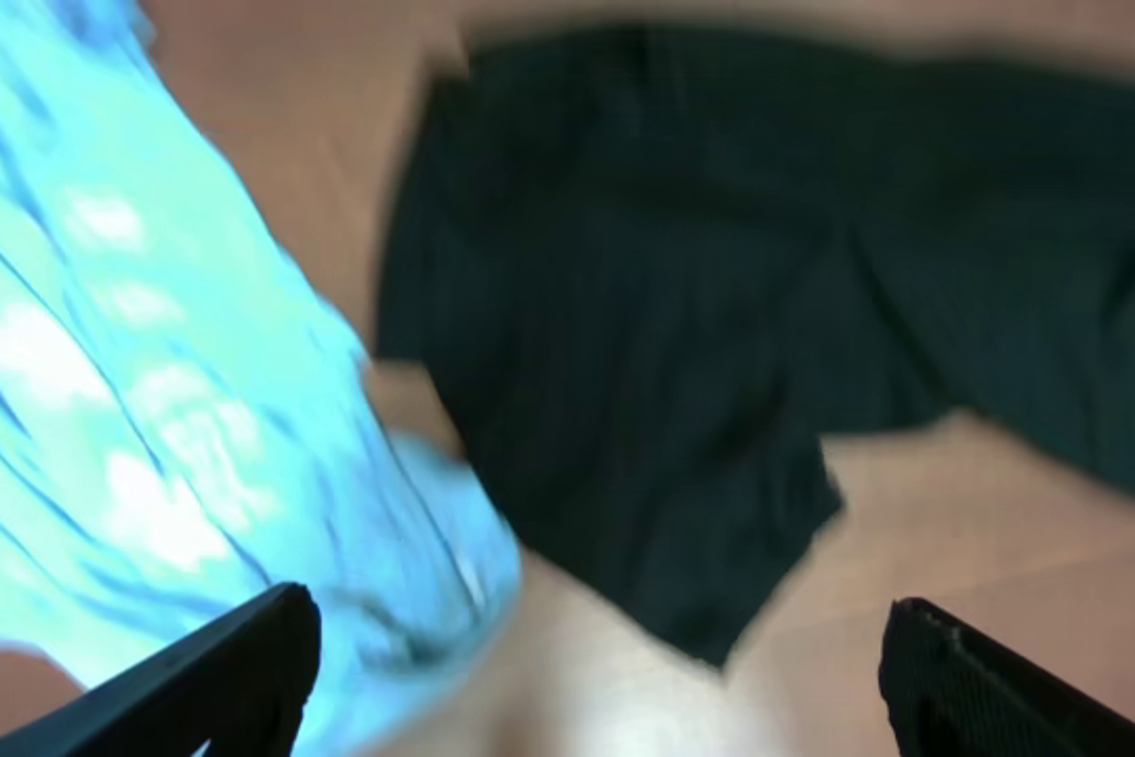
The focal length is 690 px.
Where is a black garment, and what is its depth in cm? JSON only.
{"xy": [759, 240], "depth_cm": 43.3}
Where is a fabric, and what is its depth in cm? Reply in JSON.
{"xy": [171, 472], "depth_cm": 41.1}
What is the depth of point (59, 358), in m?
0.400
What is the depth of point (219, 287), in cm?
41.0
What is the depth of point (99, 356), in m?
0.404
